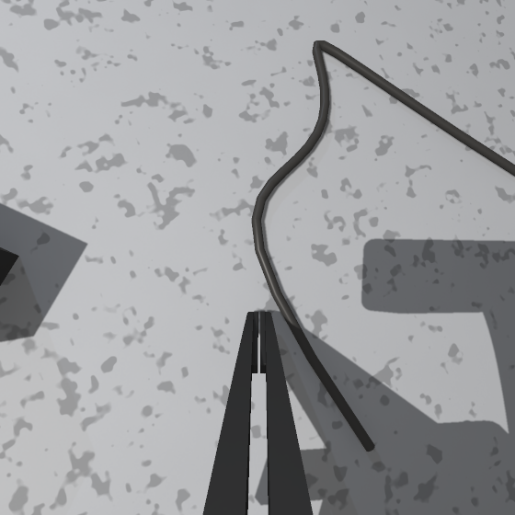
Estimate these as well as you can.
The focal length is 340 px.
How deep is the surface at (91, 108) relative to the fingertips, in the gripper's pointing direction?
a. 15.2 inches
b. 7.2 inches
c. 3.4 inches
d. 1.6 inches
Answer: d.
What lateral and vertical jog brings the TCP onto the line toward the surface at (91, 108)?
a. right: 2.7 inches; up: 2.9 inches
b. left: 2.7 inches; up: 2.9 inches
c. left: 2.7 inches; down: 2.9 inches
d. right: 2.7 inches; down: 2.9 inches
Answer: b.
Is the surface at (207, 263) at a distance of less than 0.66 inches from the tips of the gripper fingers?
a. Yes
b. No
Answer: b.
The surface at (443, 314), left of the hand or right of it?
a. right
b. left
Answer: a.
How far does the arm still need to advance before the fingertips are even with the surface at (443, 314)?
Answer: 0.6 inches
